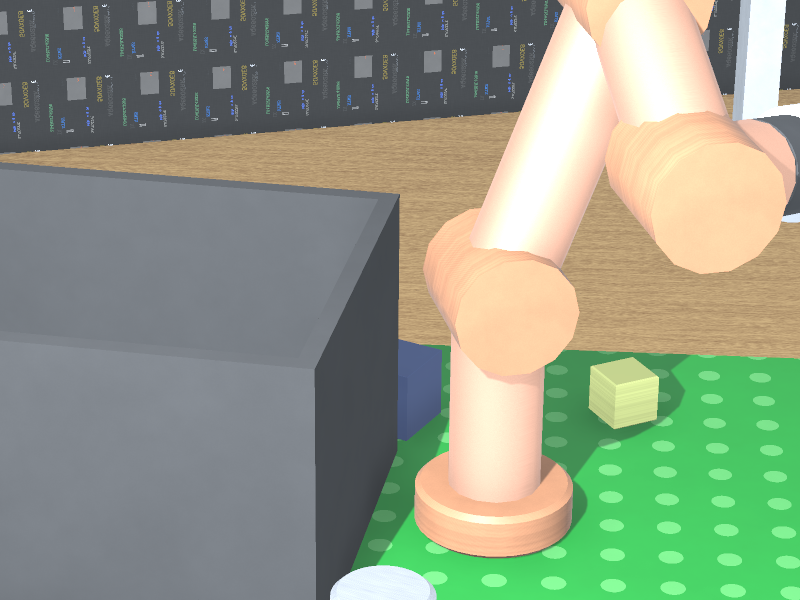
Operator: what is distance of the block near <623, 393> to the camera
Use meters.
Robot: The camera is 1.94 metres from the block near <623, 393>.
Operator: Can you tell me which is farther away, the point at <60, 59> or the point at <284, 593>?
Robot: I'd go with the point at <60, 59>.
Operator: Please report the distance between the lens and the point at <43, 286>. Use meters.
Robot: It's about 1.89 metres away.
Operator: Which is at less depth: the point at <516, 329> or the point at <741, 24>?
Robot: Going with the point at <516, 329>.
Operator: closer to camera: the point at <190, 290> or the point at <86, 438>?
Robot: It looks like the point at <86, 438> is nearer.
Operator: What's the distance between the block near <623, 393> and the point at <516, 329>? Use meters.
Robot: My estimate is 0.27 metres.
